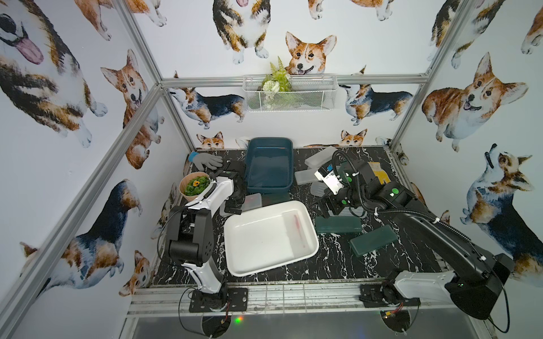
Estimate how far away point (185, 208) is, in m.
0.501
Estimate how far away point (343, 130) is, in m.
1.209
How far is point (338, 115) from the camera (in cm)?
113.2
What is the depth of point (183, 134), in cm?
114.5
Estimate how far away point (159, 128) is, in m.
0.934
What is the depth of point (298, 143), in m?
1.273
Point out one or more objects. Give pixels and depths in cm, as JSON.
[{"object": "grey work glove", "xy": [201, 160], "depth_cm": 118.5}]
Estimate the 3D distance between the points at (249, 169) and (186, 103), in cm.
44.9
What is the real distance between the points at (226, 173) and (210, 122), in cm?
56.6
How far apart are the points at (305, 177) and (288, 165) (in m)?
0.126
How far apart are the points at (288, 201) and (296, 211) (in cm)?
7.0
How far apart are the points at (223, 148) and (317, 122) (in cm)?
58.0
